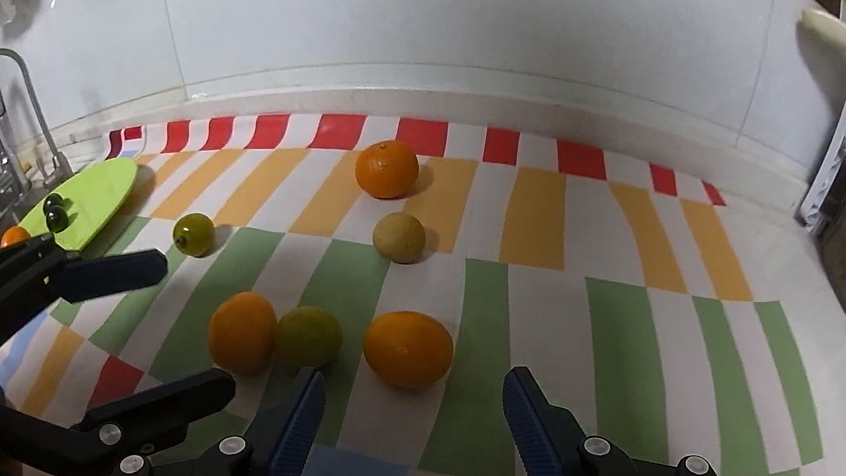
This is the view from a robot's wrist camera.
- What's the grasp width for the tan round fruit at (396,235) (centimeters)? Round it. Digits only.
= 3
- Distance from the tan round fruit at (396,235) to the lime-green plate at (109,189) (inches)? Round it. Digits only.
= 12
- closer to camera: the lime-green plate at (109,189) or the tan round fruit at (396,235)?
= tan round fruit
